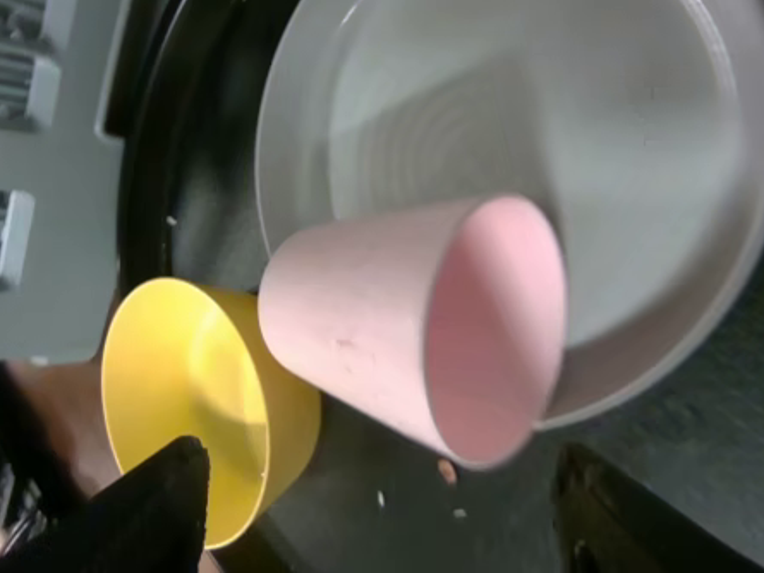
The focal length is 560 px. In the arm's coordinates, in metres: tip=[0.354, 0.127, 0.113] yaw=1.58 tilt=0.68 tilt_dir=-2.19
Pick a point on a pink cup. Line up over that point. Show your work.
Pink cup: at (416, 333)
Where the gripper would land: (559, 354)
Error right in the image ≈ -0.015 m
Error up in the image ≈ 0.016 m
Image right, in the arm's axes = (cos(yaw), sin(yaw)) = (cos(1.58), sin(1.58)) = (-0.009, 1.000)
Image up, in the arm's axes = (-sin(yaw), cos(yaw)) = (-1.000, -0.009)
Move = error right × image right + error up × image up = -0.015 × (-0.009, 1.000) + 0.016 × (-1.000, -0.009) = (-0.016, -0.015) m
Goal = tip + move = (0.354, 0.127) + (-0.016, -0.015) = (0.338, 0.112) m
Length of the move = √((-0.016)² + (-0.015)²) = 0.022 m
Already lined up (within 0.02 m)? 0.022 ≥ 0.02, so no
